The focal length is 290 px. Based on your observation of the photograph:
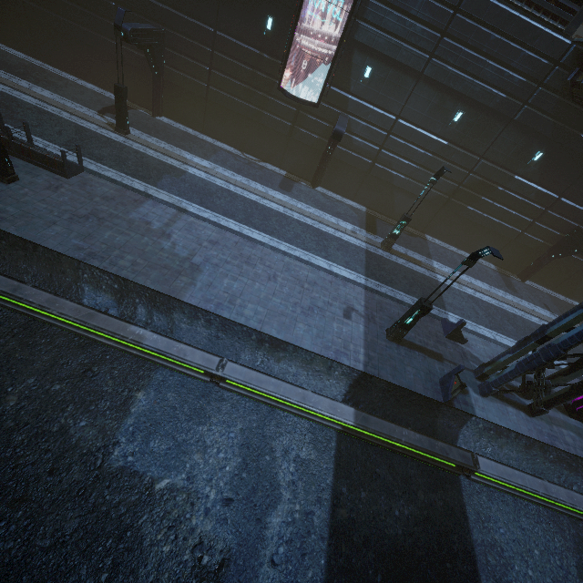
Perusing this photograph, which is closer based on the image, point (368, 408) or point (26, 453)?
point (26, 453)

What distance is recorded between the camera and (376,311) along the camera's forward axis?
14164 millimetres

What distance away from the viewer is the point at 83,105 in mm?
17953

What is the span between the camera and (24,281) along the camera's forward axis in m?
9.55

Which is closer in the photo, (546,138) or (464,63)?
(464,63)

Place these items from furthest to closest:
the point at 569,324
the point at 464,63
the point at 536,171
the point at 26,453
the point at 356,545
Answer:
the point at 536,171 → the point at 464,63 → the point at 569,324 → the point at 356,545 → the point at 26,453

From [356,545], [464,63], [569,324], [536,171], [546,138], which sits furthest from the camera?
[536,171]

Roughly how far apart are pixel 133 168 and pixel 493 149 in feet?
69.9

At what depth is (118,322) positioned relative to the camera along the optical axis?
973 centimetres

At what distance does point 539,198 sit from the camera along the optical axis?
19.4 meters

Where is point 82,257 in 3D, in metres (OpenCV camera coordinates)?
(-7.55, -1.23, 10.52)

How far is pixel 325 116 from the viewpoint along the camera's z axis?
61.4ft

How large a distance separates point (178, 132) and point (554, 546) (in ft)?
91.6

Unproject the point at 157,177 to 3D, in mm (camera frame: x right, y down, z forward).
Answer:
(-7137, -6073, 15484)

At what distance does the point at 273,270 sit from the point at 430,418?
9112 millimetres

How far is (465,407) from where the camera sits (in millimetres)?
11945

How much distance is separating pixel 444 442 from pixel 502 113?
59.8ft

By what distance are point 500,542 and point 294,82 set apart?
2378 cm

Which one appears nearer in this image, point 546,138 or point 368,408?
point 368,408

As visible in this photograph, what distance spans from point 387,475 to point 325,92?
66.3 ft

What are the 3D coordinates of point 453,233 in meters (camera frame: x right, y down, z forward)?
(12.38, -4.43, 22.31)

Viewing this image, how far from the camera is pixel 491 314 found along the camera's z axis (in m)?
17.8

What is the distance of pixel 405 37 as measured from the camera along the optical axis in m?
15.6
